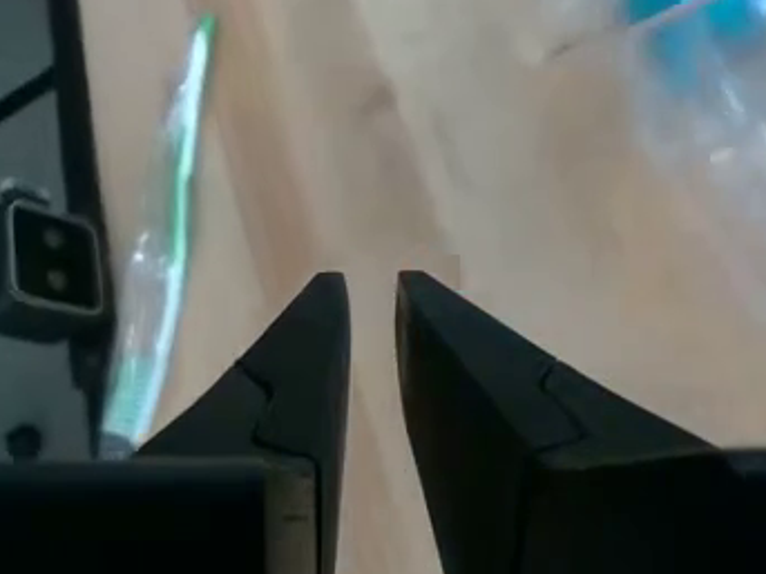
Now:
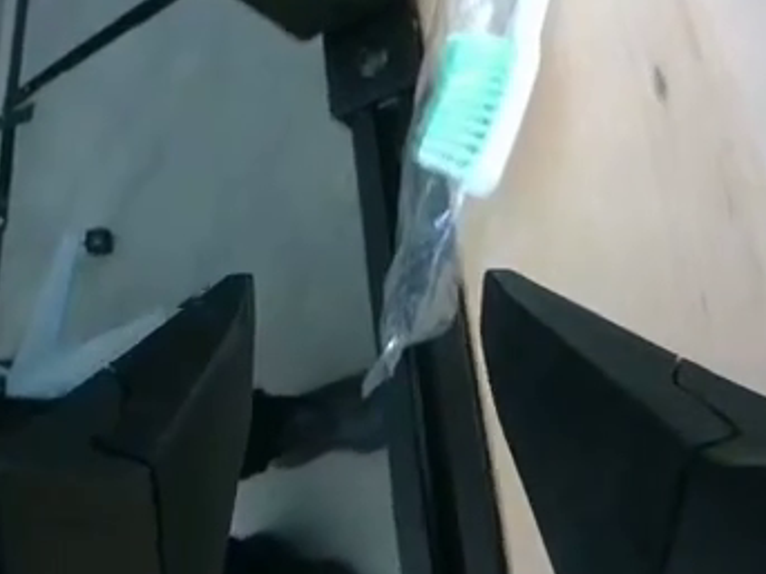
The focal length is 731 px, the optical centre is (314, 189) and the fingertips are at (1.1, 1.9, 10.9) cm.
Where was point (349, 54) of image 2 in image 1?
[81, 352]
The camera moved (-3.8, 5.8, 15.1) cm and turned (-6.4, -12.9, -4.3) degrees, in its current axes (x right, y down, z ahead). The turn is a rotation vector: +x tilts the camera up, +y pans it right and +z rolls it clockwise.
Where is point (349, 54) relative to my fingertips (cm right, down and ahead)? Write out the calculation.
Same point in image 1: (81, 352)
Lens distortion: small
Without the rotation = (81, 352) rotated by (6.4, 12.9, 4.3) degrees = (248, 252)
Disparity in y = 252 - 54 = 198 px
Pixels from centre = 252 - 189 = 63 px
Depth = (focal length · move down - pixels from centre · move ahead) / disparity = (731 · 5.8 - 63 · 15.1) / 198 = (4239.8 - 951.3) / 198 = 3288.5 / 198 = 16.6 cm
Right of the camera = (x - centre x) · depth / focal length = (349 - 314) · 16.6 / 731 = 0.8 cm
Down from the camera = (y - centre y) · depth / focal length = (54 - 189) · 16.6 / 731 = -3.1 cm
From the fingertips = (right, down, depth) - fingertips = (0.8, -3.1, 16.6) - (1.1, 1.9, 10.9) = (-0.3, -5.0, 5.7) cm
Between the fingers? no
